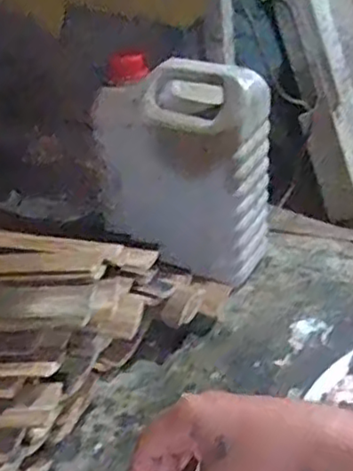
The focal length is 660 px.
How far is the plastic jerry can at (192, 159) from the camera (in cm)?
71.4
